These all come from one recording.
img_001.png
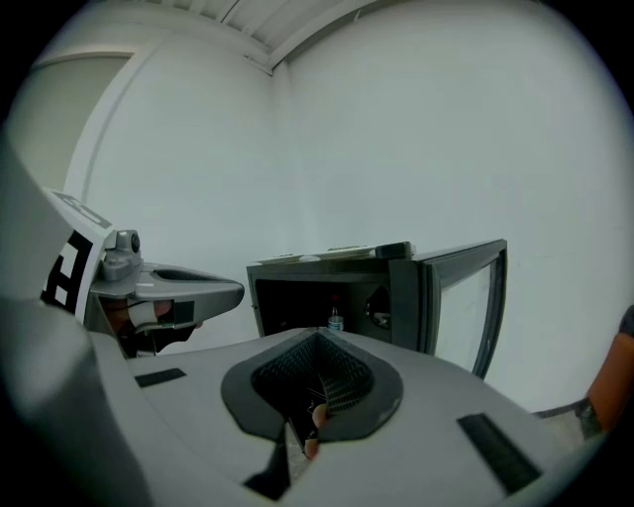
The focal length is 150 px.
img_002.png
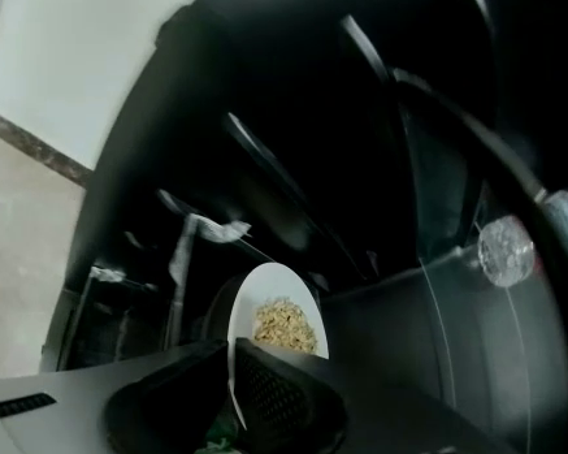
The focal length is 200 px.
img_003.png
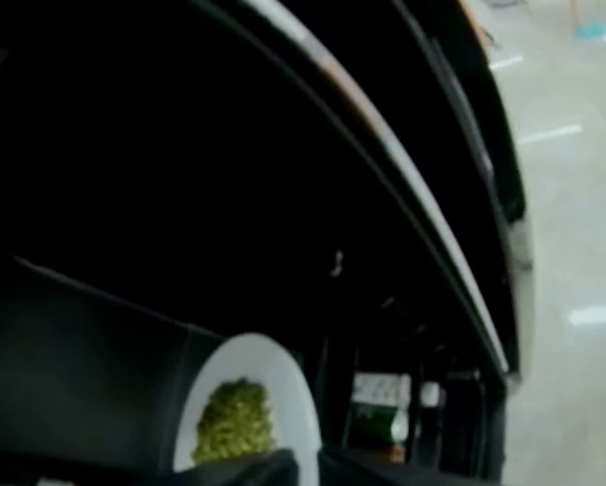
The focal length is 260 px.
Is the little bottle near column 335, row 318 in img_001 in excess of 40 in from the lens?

No

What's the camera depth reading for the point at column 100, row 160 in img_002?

The depth is 3.6 in.

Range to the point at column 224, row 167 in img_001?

Maybe 22.5 in.

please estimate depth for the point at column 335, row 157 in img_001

The depth is 24.6 in.

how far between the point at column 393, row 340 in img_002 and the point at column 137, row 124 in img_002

Just about 12.2 in.

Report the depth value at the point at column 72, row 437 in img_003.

Around 6.3 in.

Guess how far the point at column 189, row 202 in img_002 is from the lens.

I'd say 4.9 in.

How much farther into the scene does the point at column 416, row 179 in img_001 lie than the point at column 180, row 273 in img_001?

The point at column 416, row 179 in img_001 is farther by 12.7 in.

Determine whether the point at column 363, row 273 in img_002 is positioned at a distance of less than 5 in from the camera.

No

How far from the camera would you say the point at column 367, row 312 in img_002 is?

The depth is 9.4 in.

